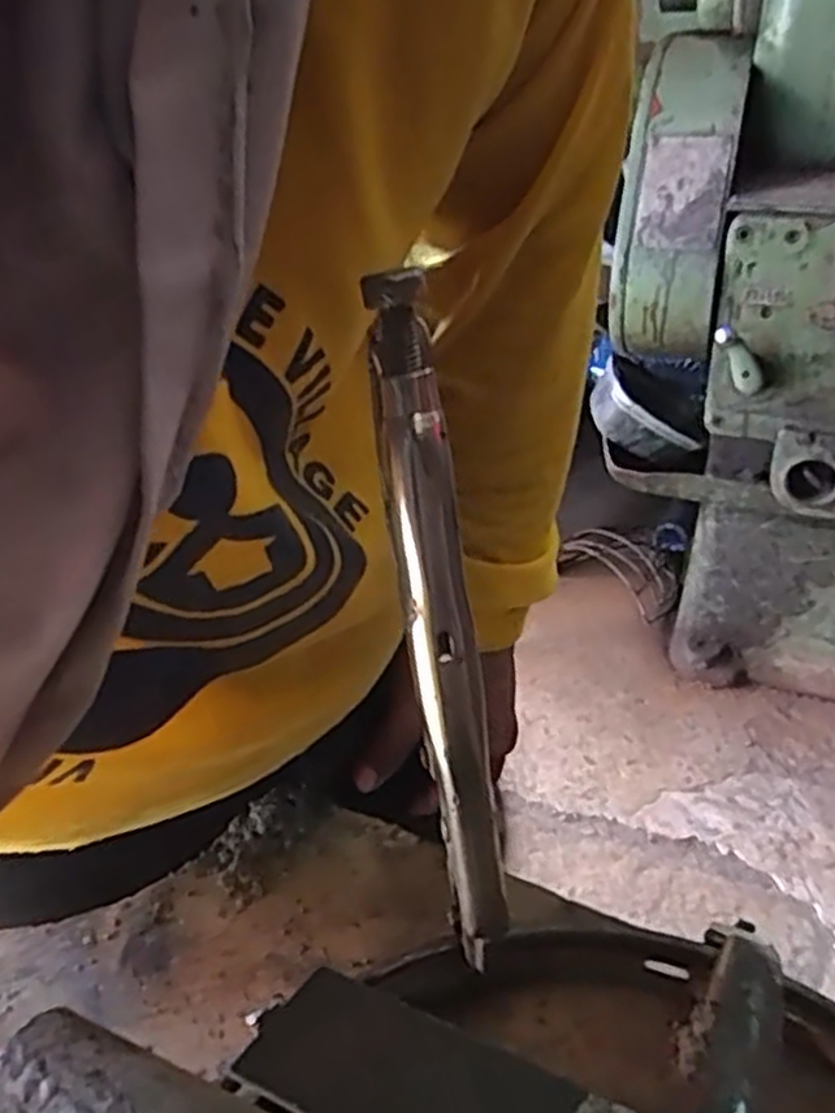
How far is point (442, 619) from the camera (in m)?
0.200
